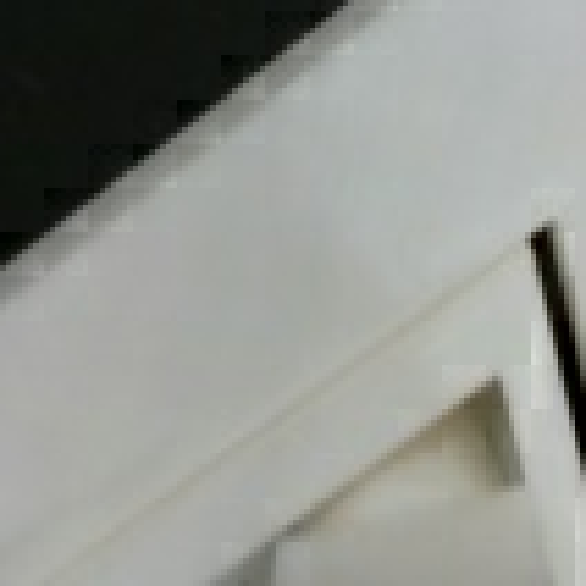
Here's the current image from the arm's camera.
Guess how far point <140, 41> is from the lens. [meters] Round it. 0.13 m
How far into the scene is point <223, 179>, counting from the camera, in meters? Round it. 0.10 m
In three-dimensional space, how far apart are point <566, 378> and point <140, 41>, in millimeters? 67 mm
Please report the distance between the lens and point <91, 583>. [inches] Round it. 4 in
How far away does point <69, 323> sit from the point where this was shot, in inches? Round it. 4 in
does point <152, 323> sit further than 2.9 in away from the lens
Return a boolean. true
